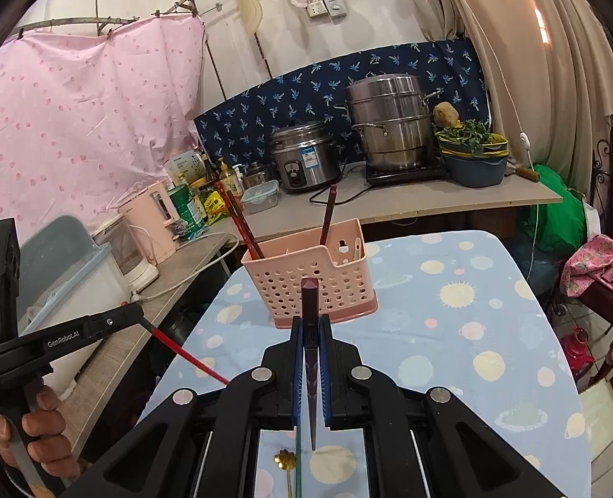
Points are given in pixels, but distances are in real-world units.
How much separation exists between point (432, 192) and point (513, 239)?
16.19 inches

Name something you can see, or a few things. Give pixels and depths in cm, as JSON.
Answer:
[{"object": "gold spoon", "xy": [286, 462], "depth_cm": 22.2}, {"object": "dark chopstick", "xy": [311, 306], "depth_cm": 10.6}]

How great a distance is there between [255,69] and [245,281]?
1123mm

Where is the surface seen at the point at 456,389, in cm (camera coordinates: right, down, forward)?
(18.3, 17.0, 23.6)

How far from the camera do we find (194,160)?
47.74 inches

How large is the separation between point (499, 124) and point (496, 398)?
107.2 centimetres

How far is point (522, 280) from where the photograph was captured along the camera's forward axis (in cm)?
33.0

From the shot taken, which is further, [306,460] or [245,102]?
[245,102]

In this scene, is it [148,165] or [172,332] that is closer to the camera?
[172,332]

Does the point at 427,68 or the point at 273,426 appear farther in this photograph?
the point at 427,68

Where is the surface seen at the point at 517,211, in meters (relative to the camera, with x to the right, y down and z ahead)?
(0.745, -0.146, 0.665)

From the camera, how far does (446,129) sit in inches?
24.56

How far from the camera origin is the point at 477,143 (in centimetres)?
53.2

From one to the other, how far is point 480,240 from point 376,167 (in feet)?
1.538

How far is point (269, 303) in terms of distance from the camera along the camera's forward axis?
0.423 meters

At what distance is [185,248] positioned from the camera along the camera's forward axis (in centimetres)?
80.0

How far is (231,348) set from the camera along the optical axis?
433 millimetres

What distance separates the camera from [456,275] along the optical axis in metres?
0.408
